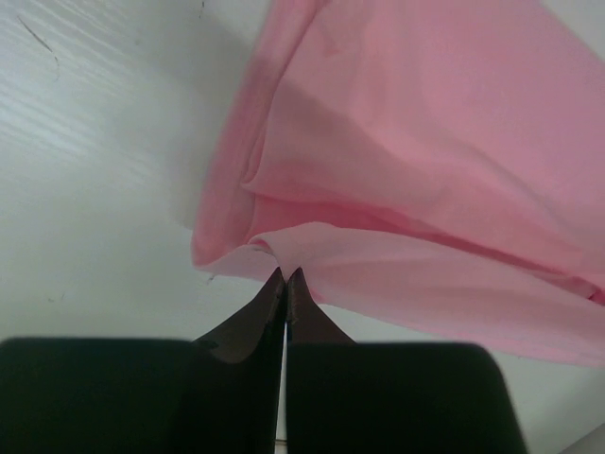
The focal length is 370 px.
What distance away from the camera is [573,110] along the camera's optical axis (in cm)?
23.7

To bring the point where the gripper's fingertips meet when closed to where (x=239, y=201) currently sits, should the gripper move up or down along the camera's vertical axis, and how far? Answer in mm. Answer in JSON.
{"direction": "up", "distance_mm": 33}

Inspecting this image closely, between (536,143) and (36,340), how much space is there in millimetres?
285

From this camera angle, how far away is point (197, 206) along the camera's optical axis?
8.12 inches

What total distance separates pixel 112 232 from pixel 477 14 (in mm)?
222

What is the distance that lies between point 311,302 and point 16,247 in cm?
17.4

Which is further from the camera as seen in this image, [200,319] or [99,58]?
[200,319]

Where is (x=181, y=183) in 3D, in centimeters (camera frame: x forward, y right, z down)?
(19.6, -6.4, -2.5)

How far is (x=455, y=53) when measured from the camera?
0.639 ft

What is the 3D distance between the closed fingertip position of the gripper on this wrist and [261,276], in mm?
100

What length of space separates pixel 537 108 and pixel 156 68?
221mm

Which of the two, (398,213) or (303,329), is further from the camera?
(398,213)

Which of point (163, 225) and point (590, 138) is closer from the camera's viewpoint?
point (163, 225)

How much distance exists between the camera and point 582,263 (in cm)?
32.4

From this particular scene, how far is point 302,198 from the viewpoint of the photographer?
21.9cm

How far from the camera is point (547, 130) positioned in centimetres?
24.1

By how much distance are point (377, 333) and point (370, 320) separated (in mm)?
21

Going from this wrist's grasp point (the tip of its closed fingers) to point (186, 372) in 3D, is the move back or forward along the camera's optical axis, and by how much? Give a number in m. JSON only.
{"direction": "back", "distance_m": 0.117}

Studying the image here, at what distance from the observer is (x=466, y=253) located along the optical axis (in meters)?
0.28

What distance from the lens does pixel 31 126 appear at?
162mm

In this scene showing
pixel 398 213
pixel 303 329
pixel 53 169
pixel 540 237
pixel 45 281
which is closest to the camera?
pixel 303 329

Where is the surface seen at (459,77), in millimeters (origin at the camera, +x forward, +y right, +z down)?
(203, 87, -85)

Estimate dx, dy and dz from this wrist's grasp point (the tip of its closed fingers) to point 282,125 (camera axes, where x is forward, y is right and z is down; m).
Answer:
(0.043, -0.004, -0.071)

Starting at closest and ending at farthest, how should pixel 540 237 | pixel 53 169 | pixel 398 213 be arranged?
pixel 53 169 → pixel 398 213 → pixel 540 237

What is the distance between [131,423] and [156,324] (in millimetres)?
237

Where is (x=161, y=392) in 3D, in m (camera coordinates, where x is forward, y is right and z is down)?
(0.031, -0.012, 0.014)

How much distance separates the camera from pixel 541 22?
19.8cm
